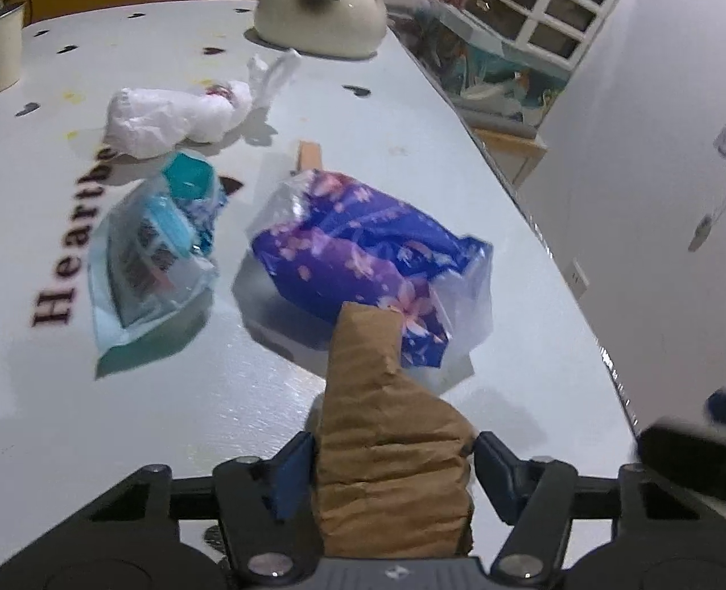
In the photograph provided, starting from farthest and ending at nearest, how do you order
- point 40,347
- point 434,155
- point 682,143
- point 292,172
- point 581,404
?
point 682,143
point 434,155
point 292,172
point 581,404
point 40,347

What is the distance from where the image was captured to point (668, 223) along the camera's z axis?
27.29 inches

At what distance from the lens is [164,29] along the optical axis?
477 mm

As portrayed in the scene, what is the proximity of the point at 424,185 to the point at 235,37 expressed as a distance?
376mm

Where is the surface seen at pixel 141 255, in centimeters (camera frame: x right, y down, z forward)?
(-10.6, -2.1, 18.3)

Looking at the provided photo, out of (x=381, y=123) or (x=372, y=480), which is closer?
(x=372, y=480)

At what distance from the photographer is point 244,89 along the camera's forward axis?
303 millimetres

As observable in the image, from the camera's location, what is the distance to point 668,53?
2.036 feet

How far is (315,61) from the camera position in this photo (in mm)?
462

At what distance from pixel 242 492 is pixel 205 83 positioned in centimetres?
42.0

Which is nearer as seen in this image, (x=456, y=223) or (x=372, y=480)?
(x=372, y=480)

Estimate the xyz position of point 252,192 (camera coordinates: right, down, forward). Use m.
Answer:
(-0.077, -0.073, 0.286)

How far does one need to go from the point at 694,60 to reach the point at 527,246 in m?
0.741

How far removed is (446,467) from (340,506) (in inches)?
1.40

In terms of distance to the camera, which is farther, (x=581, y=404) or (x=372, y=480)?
(x=581, y=404)

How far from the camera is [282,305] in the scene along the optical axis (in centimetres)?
23.1

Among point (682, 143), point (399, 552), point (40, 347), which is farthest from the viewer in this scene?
point (682, 143)

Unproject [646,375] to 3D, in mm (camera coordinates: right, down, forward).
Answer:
(605, 158, 750)

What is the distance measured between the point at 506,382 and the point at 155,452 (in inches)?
7.49

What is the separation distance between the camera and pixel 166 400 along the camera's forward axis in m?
0.182

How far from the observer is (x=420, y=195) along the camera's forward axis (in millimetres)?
326

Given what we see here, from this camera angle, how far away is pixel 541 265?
30.8 centimetres
